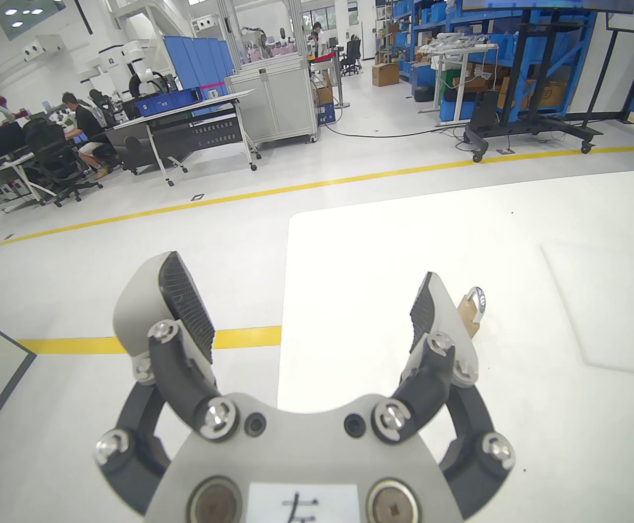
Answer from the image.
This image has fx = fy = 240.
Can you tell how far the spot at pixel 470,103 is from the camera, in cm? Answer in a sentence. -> In this image, the depth of the spot at pixel 470,103 is roughly 258.7 cm.
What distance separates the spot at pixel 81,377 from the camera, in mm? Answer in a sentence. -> The spot at pixel 81,377 lies at roughly 1182 mm from the camera.
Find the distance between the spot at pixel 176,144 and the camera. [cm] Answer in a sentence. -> In this image, the depth of the spot at pixel 176,144 is roughly 257.8 cm.
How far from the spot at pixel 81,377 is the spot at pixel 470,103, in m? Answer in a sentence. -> The vector from the spot at pixel 470,103 to the spot at pixel 81,377 has a length of 4.164 m.
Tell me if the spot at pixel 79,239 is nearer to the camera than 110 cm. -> no
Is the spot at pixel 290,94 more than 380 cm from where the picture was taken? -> no
